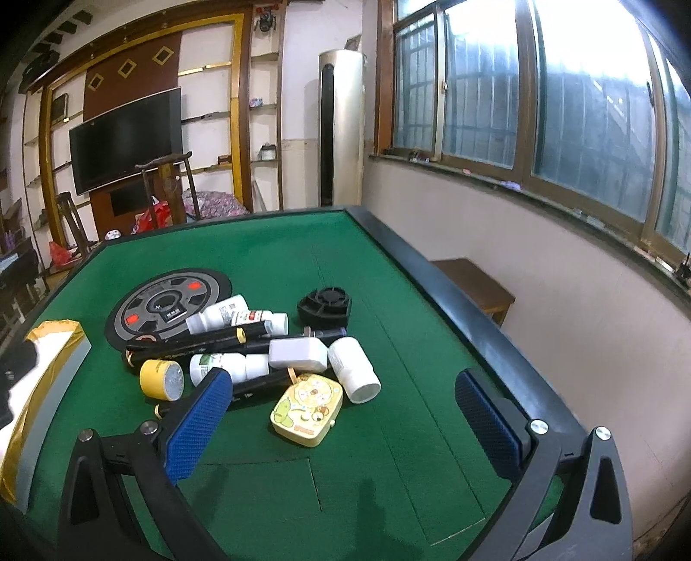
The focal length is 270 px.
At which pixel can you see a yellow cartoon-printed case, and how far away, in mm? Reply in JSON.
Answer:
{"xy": [308, 408], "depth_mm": 200}

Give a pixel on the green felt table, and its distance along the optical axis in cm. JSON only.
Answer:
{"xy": [302, 268], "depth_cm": 44.8}

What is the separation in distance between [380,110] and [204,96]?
1.470m

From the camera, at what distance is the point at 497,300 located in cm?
89.8

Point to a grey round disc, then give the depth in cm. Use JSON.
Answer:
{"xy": [166, 304], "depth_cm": 34.3}

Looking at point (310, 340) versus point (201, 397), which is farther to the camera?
point (310, 340)

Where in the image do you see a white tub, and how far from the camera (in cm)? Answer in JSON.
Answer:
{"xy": [354, 369], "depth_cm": 22.2}

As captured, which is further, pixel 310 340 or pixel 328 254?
pixel 328 254

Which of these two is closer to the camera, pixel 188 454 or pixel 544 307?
pixel 188 454

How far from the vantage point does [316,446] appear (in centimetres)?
18.7

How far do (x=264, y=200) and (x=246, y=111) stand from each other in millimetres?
818

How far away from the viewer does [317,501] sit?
14.6 centimetres

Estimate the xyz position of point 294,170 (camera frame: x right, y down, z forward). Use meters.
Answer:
(-0.442, -1.054, 2.132)

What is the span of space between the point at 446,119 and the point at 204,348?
1.658 meters

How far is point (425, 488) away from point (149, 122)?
100.01 inches

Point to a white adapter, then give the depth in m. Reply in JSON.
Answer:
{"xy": [298, 355], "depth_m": 0.225}

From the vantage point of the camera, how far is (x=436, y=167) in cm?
126.1

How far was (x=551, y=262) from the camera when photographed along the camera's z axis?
2.390 ft

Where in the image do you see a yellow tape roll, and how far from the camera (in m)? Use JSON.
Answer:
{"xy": [161, 379], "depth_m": 0.188}

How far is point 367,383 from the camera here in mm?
211

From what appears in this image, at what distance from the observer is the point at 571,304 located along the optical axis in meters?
0.660

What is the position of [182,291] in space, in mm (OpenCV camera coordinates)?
(-264, 2, 375)

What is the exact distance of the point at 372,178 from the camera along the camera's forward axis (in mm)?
2020
